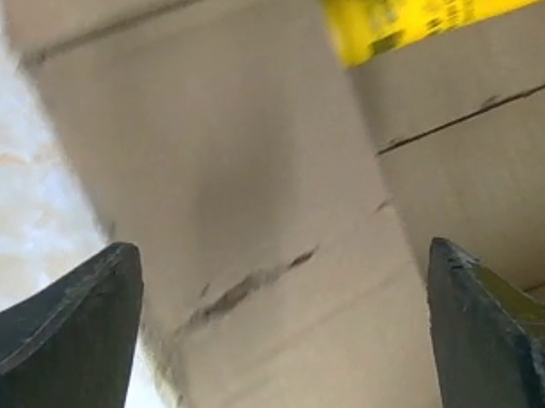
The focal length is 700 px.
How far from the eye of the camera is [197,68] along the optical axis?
0.18 meters

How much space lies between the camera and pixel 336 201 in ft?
0.65

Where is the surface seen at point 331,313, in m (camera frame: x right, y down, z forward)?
(0.017, 0.031, 0.199)

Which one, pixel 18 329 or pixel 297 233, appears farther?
pixel 297 233

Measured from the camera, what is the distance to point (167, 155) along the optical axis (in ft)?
0.58

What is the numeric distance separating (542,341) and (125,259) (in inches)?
3.12

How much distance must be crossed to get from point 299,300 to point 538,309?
0.325ft

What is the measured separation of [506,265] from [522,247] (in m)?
0.01

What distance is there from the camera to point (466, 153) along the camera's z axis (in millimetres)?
284

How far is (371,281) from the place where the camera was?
8.02 inches

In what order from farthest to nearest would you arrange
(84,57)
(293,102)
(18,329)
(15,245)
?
(15,245)
(293,102)
(84,57)
(18,329)

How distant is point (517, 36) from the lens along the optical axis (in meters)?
0.27

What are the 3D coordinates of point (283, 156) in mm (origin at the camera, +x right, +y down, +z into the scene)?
(3, -13, 190)

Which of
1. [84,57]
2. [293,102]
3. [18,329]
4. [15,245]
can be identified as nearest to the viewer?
[18,329]

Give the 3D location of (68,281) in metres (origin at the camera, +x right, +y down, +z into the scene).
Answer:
(-0.035, 0.013, 0.120)

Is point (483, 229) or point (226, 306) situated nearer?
point (226, 306)

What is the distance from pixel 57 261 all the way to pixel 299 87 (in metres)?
0.14

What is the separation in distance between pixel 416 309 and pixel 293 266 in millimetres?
43

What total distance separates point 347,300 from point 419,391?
0.127ft

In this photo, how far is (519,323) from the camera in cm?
9.7

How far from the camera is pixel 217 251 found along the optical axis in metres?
0.18

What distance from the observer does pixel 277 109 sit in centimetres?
18.8

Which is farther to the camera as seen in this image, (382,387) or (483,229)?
(483,229)
